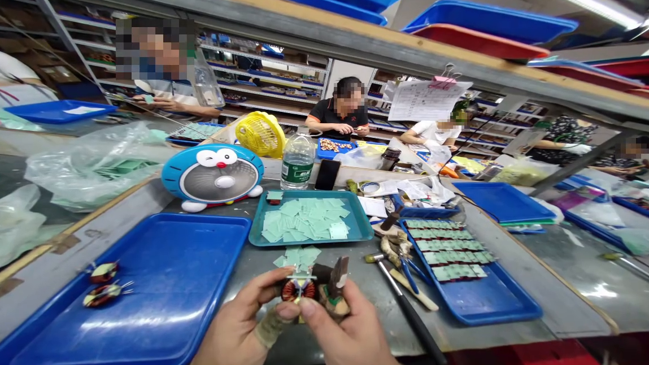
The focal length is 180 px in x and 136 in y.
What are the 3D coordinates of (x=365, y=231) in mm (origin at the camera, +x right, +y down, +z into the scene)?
(122, 192, 533)

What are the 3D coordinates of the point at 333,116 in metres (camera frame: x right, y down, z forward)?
(0.066, -0.626, 1.243)

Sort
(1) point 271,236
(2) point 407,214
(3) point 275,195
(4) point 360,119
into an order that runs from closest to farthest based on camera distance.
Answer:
(1) point 271,236, (3) point 275,195, (2) point 407,214, (4) point 360,119

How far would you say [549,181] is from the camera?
0.931 meters

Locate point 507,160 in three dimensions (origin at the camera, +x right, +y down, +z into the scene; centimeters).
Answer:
(147.7, -24.0, 137.9)

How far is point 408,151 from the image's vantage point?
3.390ft

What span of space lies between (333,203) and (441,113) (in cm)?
46.0

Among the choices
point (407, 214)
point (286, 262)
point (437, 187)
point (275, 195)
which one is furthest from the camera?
point (437, 187)

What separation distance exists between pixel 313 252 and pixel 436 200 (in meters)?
0.539

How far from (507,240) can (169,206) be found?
1043 millimetres

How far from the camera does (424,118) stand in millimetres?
372

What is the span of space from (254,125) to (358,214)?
60.2cm

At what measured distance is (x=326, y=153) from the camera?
39.94 inches

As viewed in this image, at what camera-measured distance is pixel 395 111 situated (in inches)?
14.07

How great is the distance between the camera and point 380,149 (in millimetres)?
1203

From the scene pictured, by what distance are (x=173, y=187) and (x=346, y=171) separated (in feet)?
1.743

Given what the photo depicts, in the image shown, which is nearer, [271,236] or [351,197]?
[271,236]

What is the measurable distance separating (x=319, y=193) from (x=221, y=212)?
31.9 centimetres

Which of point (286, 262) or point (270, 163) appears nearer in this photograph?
point (286, 262)

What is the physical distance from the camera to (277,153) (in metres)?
0.787

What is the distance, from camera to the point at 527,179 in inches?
35.35

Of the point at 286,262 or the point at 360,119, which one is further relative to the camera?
the point at 360,119

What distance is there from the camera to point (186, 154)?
0.418 meters
